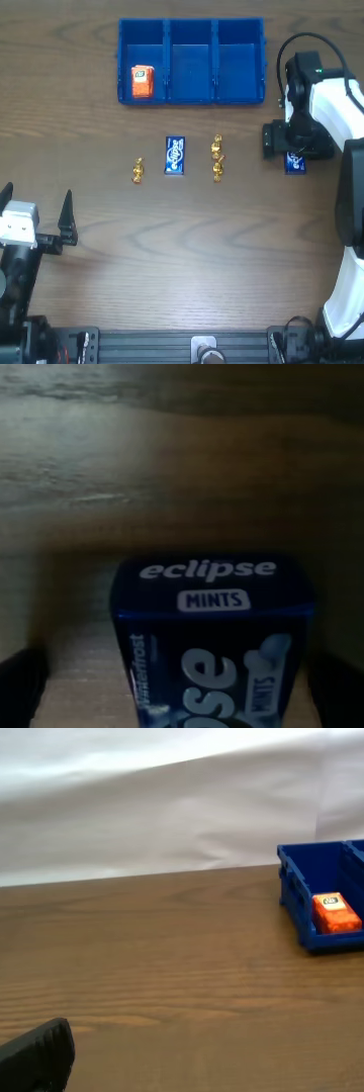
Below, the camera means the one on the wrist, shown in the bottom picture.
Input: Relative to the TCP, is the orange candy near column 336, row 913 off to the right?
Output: Yes.
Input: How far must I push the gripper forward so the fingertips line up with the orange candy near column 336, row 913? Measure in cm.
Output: 28.7 centimeters.
